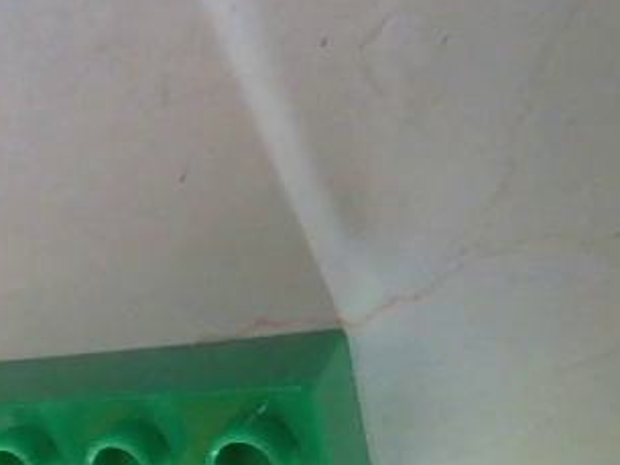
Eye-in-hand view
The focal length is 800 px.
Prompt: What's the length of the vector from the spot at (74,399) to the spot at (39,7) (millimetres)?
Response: 53

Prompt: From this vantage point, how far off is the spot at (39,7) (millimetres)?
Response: 106

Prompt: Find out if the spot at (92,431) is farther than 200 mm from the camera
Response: No

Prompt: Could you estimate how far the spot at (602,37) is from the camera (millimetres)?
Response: 91

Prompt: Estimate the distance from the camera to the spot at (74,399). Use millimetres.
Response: 100

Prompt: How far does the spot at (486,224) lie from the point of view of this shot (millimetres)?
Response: 98

